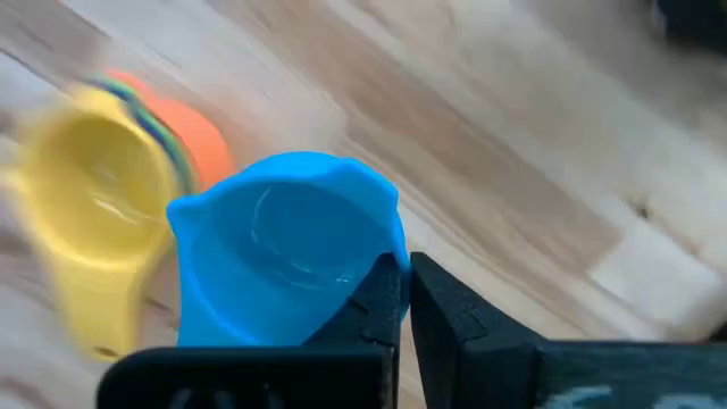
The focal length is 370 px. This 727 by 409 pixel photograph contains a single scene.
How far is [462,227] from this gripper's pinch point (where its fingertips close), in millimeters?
120

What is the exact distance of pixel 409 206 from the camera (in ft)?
0.716

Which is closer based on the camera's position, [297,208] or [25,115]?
[297,208]

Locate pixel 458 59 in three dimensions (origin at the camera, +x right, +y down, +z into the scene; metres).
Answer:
(0.047, -0.078, 0.197)

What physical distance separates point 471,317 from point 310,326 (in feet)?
0.217

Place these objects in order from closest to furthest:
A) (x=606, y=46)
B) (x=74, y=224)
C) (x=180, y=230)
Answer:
1. (x=180, y=230)
2. (x=74, y=224)
3. (x=606, y=46)

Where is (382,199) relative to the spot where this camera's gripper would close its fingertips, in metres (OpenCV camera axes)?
(-0.007, -0.020, -0.006)

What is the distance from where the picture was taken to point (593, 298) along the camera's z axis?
22.8 cm

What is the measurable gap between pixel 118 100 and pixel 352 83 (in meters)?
0.110

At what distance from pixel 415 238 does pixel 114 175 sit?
0.531 feet

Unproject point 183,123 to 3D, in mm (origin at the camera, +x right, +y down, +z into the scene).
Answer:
(-92, -40, 178)

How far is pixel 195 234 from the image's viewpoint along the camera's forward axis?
0.105m

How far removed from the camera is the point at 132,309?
17.4 cm

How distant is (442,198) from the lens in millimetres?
216

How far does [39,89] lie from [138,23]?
7.3 centimetres

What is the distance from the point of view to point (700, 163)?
204 mm

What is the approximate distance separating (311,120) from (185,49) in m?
0.079

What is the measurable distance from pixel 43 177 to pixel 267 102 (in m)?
0.108

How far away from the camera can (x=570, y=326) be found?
9.19 inches

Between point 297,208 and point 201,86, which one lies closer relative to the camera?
point 297,208

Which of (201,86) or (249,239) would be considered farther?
(201,86)

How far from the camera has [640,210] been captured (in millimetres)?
212

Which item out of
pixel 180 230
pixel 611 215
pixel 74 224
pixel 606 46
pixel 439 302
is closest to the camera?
pixel 439 302

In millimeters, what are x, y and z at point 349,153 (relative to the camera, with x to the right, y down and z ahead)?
(-13, -29, 212)

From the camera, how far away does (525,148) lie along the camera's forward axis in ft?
0.678

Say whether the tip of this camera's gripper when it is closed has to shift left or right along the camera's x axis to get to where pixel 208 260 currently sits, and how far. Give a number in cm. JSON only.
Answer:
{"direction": "left", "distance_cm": 6.0}

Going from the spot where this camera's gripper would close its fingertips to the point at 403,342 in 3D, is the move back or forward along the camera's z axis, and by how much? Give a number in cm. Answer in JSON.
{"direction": "back", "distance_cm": 1.7}
